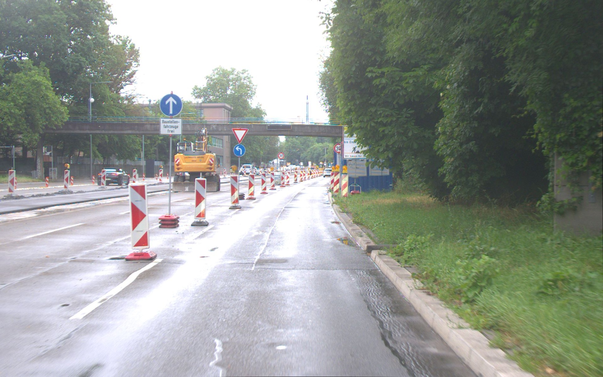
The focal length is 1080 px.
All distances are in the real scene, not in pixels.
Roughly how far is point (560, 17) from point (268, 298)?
21.1ft

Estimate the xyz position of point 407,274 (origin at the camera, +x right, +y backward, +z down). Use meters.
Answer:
(1.42, -14.13, 1.17)

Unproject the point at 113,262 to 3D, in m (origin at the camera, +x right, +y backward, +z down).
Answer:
(-2.95, -17.09, 1.22)

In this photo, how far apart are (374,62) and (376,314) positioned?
1765cm

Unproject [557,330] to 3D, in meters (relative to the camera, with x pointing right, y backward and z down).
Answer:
(1.90, -7.93, 1.07)

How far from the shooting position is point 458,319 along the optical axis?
9887 mm

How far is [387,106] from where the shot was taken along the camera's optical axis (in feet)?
93.3

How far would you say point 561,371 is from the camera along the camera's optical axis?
7365mm

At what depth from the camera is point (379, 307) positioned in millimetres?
11902

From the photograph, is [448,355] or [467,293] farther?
[467,293]

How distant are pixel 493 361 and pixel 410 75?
19017 mm

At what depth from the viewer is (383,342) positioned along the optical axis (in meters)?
9.48

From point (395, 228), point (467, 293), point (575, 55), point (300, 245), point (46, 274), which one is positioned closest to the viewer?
point (467, 293)

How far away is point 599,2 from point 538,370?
993 centimetres

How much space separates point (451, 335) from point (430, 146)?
1858 cm

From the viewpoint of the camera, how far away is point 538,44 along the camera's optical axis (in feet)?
51.1

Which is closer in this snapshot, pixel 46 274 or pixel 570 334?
pixel 570 334

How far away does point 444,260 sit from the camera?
46.4 feet

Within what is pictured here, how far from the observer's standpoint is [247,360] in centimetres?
857

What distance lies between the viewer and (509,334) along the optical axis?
903cm

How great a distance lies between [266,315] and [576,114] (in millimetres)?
7125

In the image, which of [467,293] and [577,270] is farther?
[467,293]

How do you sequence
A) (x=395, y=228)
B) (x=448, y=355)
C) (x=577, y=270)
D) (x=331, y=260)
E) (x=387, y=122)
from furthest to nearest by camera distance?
(x=387, y=122)
(x=395, y=228)
(x=331, y=260)
(x=577, y=270)
(x=448, y=355)
